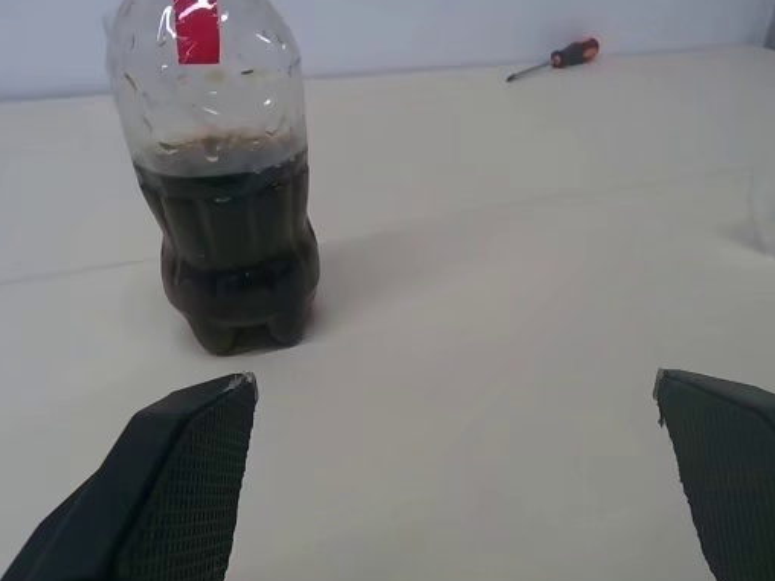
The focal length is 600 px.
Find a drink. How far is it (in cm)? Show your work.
Position in the image: (226, 195)
Opposite edges: (217, 137), (244, 328)
Span in pixels = √((244 − 217)² + (328 − 137)²) = 193 px
Actual span ≈ 7.0 cm
Depth = focal length × actual span ÷ span in pixels = 600 × 7.0 ÷ 193 = 21.8 cm
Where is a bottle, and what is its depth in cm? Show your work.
Position in the image: (203, 58)
Opposite edges: (134, 165), (307, 147)
Span in pixels = √((307 − 134)² + (165 − 147)²) = 174 px
Actual span ≈ 5.8 cm
Depth = focal length × actual span ÷ span in pixels = 600 × 5.8 ÷ 174 = 20.0 cm
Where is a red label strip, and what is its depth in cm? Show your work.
Position in the image: (192, 17)
Opposite edges: (175, 17), (218, 13)
Span in pixels = √((218 − 175)² + (17 − 13)²) = 43 px
Actual span ≈ 1.3 cm
Depth = focal length × actual span ÷ span in pixels = 600 × 1.3 ÷ 43 = 18.1 cm
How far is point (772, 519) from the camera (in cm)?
7.1
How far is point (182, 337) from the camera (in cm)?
24.4
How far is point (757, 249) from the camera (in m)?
0.301
